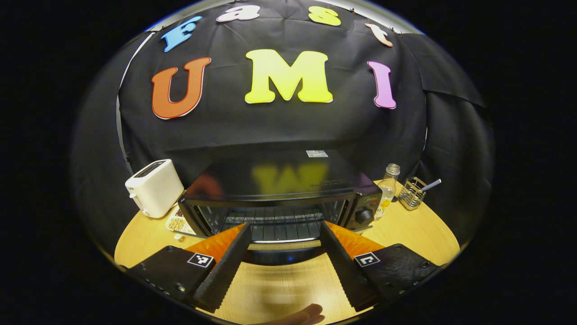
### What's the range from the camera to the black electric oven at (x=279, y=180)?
21.8 cm

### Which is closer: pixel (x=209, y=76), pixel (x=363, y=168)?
Pixel (x=209, y=76)

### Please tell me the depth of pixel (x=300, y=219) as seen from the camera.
30.9 cm

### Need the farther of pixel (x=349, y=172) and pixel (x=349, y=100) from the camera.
Pixel (x=349, y=100)

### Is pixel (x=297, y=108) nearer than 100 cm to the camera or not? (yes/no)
Yes

